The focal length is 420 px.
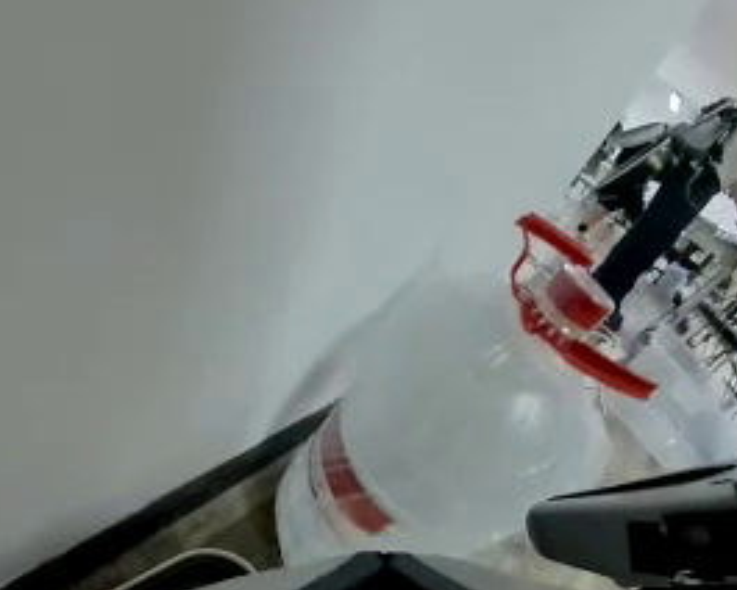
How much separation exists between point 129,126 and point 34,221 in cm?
5.5

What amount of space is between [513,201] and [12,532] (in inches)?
27.84

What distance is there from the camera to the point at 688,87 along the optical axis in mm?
4254

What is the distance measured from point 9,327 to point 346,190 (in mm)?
224

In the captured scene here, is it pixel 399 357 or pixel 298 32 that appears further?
pixel 399 357

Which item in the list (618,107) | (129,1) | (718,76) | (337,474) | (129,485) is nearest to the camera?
(129,1)

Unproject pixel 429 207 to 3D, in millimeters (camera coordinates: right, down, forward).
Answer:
(61, -89, 422)

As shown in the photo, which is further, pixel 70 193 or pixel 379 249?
pixel 379 249

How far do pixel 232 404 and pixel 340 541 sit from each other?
205 mm

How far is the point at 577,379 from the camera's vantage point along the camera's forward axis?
34.4 centimetres

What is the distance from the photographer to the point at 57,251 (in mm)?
165

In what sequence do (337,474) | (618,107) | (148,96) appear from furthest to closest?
(618,107) → (337,474) → (148,96)

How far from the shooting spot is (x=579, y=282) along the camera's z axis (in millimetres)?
348

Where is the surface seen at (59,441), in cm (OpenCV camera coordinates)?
(-21.2, 9.4, 23.9)

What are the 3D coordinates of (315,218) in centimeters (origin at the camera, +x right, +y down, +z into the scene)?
(-3.8, -5.5, 29.9)

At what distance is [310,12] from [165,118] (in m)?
0.08

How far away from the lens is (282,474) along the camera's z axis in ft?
2.02

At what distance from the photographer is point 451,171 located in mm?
401

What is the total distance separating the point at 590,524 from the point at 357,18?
259 mm

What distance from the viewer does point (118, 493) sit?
13.53 inches

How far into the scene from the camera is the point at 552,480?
34.4 centimetres

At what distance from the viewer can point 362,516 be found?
405 millimetres

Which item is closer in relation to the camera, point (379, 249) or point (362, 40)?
point (362, 40)
